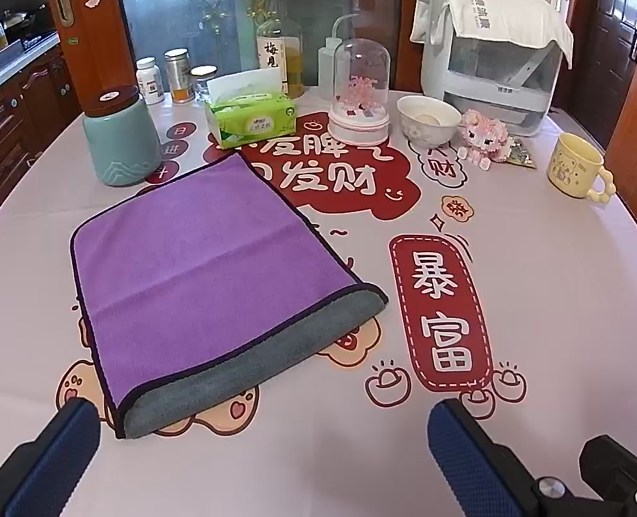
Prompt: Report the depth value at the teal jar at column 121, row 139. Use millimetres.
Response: 494 millimetres.

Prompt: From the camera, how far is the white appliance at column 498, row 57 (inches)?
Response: 23.9 inches.

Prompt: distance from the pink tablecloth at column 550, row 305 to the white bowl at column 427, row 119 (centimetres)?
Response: 36.7 centimetres.

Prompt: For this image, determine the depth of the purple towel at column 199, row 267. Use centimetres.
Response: 43.8 centimetres.

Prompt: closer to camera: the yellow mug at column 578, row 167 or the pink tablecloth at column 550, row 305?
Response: The pink tablecloth.

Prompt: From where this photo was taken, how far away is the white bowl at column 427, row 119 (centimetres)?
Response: 63.2 centimetres.

